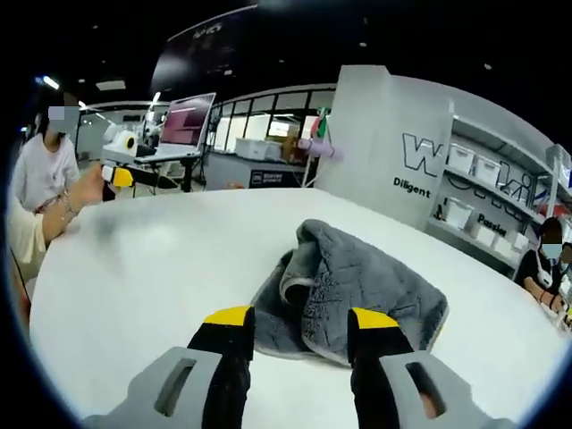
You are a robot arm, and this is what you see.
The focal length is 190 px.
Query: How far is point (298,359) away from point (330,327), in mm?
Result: 51 millimeters or so.
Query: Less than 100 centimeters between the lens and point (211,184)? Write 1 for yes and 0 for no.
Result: 0
